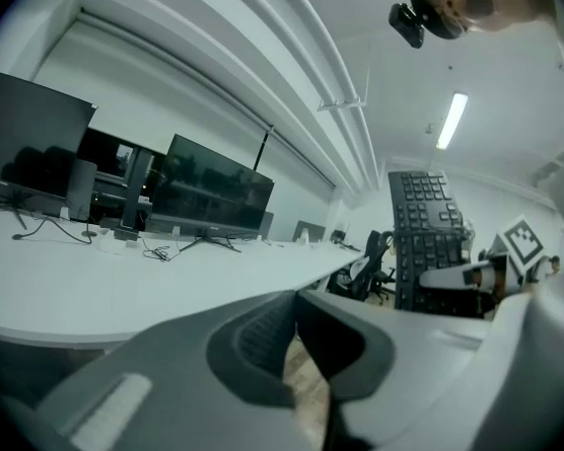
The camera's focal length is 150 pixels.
Q: If I'm looking through this camera, how far away is the keyboard at column 426, row 235?
A: 20.0cm
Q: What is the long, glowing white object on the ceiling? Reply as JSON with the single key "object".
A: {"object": "ceiling light"}
Q: Tell me the distance from the camera to the spot at pixel column 259, row 76.
A: 85.5cm
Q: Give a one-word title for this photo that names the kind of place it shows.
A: Office
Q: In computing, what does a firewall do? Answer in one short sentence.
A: A firewall monitors network traffic and blocks what its rules don't allow.
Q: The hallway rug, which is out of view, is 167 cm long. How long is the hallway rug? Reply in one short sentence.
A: The hallway rug is 167 cm long.
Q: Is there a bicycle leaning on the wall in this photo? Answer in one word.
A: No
Q: Which object has the greater depth, the spot at pixel column 200, row 193 or the spot at pixel column 226, row 125?
A: the spot at pixel column 226, row 125
